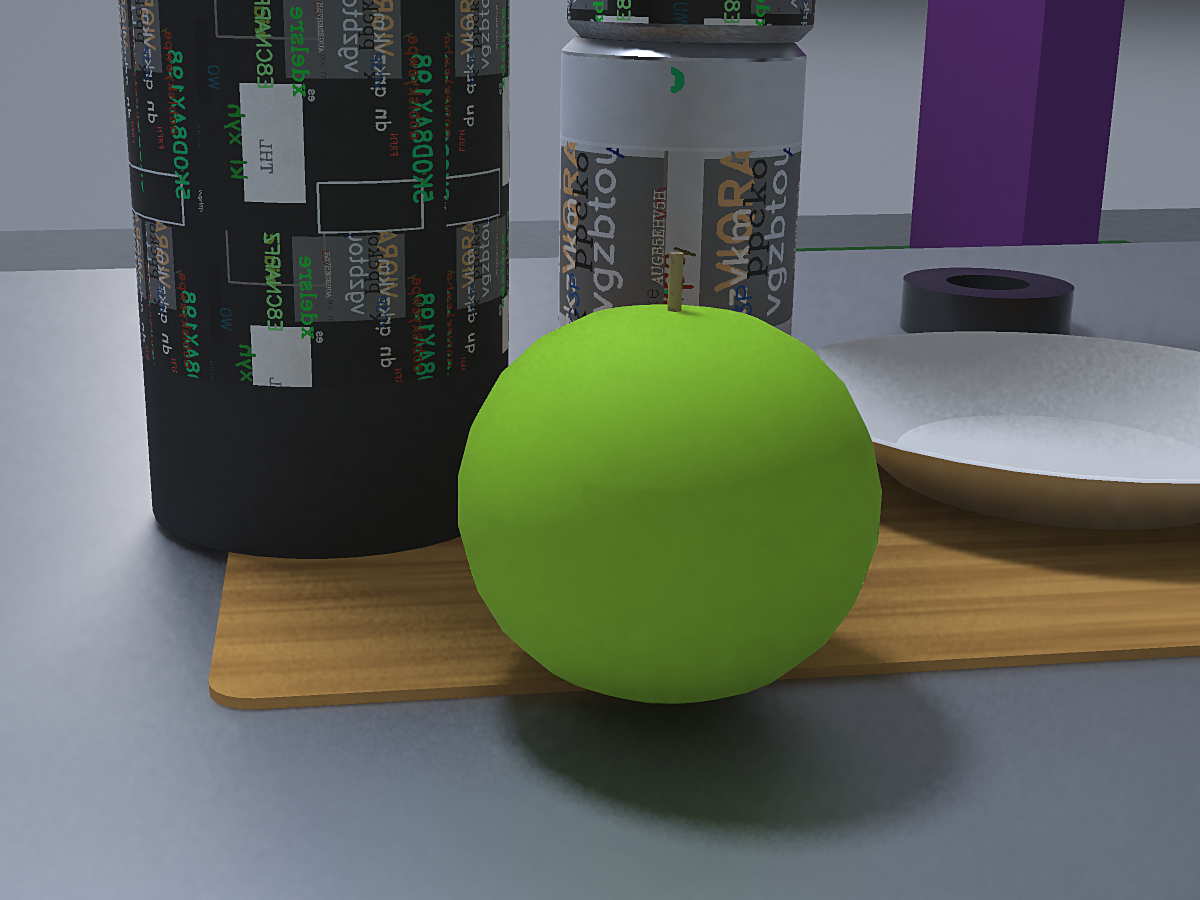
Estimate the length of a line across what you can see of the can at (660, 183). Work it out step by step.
Physical span ~ 7.2 cm
Endpoints: (560, 180), (798, 189)
Span in pixels = sqrt((798 - 560)**2 + (189 - 180)**2) = 238 px
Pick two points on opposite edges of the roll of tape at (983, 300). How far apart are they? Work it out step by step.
Physical span ~ 6.3 cm
Endpoints: (901, 300), (1072, 301)
Span in pixels = sqrt((1072 - 901)**2 + (301 - 300)**2) = 171 px
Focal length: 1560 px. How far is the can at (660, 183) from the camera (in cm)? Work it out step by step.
Depth = focal length * physical span / span in pixels = 1560 * 7.2 / 238 = 47.2 cm
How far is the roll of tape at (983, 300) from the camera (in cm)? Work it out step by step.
Depth = focal length * physical span / span in pixels = 1560 * 6.3 / 171 = 57.5 cm
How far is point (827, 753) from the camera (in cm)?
27.2
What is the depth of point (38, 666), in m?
0.300
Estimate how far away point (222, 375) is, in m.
0.342
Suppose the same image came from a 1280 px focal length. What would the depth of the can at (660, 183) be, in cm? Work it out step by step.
Depth = focal length * physical span / span in pixels = 1280 * 7.2 / 238 = 38.7 cm
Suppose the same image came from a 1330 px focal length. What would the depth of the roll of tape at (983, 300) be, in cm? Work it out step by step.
Depth = focal length * physical span / span in pixels = 1330 * 6.3 / 171 = 49.0 cm
